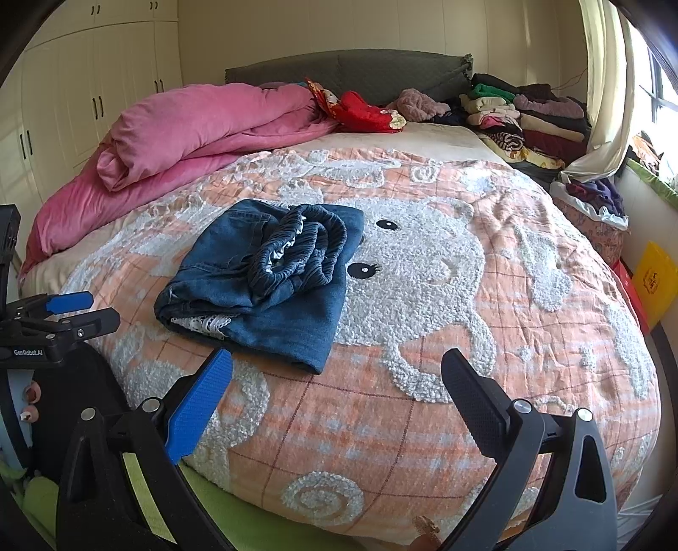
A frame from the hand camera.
Please report the distance between the lens and the pink duvet near (190, 132). (in cm) Round it.
51

For the headboard near (381, 68) and the red garment near (364, 112), how much farther from the camera is the first, in cm? Round it.
56

How far away does the spot at (505, 146) sit from the point where this was shot, in cm? Round it.
117

Report the point-to-point distance between the red garment near (364, 112) and the pink duvet near (190, 132). (in cm) Round it.
75

What distance separates the spot at (463, 376) from the camera, in cm? Round it.
8

At what distance from the camera does the spot at (518, 107) appear, in cm? Round it.
109

Where along the depth axis is the spot at (429, 363), counting from the camera, in cm? Round it.
19

